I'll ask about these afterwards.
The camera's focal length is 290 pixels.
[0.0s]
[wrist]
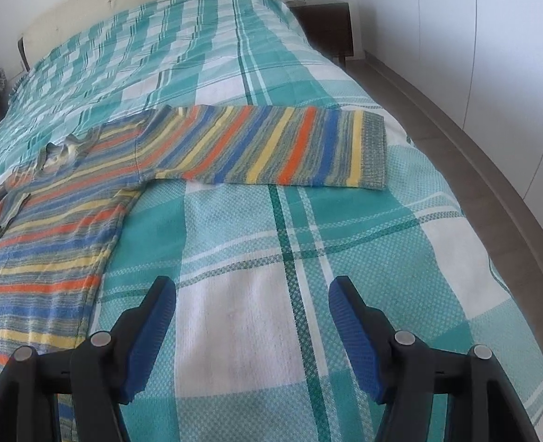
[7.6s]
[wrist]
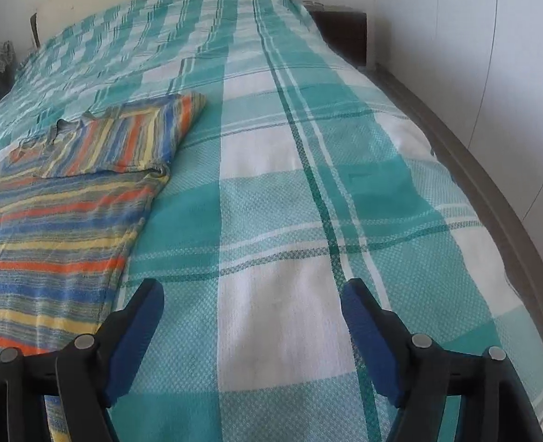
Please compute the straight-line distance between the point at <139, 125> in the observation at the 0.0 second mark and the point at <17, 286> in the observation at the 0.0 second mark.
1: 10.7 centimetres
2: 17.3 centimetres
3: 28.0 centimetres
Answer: 3
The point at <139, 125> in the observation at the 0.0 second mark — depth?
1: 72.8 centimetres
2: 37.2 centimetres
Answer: 2
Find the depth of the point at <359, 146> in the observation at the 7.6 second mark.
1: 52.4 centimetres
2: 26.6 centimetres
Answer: 2
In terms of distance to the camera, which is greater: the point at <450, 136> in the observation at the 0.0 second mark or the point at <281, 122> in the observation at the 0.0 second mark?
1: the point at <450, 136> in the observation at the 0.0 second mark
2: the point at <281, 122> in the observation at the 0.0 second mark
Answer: 1
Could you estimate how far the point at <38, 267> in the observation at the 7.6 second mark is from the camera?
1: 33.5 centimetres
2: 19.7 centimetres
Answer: 2
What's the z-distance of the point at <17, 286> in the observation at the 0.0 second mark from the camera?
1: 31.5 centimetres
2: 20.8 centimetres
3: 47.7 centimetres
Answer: 2
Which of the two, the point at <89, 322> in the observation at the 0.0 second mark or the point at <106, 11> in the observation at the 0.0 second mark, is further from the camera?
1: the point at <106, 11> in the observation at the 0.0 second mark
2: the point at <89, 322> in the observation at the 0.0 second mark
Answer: 1
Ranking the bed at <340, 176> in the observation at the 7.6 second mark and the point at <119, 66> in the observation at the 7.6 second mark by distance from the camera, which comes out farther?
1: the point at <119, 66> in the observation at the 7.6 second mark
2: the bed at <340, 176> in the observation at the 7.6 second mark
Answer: 1
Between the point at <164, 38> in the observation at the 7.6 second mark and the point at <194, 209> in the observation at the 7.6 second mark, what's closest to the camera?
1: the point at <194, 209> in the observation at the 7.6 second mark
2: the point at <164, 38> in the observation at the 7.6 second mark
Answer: 1
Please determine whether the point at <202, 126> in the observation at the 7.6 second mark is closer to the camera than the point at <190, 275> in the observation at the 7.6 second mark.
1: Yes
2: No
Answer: 2
